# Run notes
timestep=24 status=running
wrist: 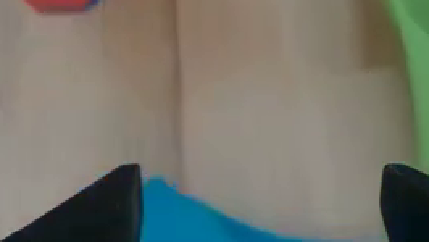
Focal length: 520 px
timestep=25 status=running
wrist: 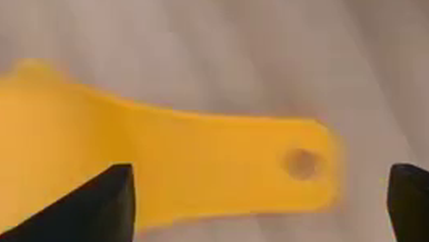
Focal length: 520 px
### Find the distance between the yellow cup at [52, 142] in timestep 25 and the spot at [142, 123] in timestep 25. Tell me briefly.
Around 3.2 cm, point to point.

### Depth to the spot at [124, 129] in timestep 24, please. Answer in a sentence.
It's 20.7 cm away.

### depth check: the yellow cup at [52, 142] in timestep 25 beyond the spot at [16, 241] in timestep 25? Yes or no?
Yes

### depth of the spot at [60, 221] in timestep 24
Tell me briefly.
Looks like 7.8 cm.

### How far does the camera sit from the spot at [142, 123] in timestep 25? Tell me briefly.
Depth: 18.3 cm.

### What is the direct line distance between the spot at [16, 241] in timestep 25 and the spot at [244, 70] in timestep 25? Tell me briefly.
Somewhere around 12.5 cm.

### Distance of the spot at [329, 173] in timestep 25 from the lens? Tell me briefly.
Approximately 17.9 cm.

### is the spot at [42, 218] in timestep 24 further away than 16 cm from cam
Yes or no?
No

